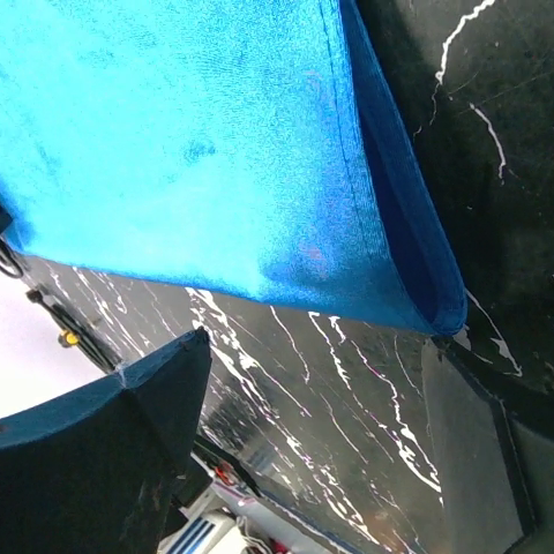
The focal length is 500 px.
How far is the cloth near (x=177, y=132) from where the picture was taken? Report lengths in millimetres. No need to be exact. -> 163 mm
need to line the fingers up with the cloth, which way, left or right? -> left
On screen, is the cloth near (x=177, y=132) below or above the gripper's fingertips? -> above
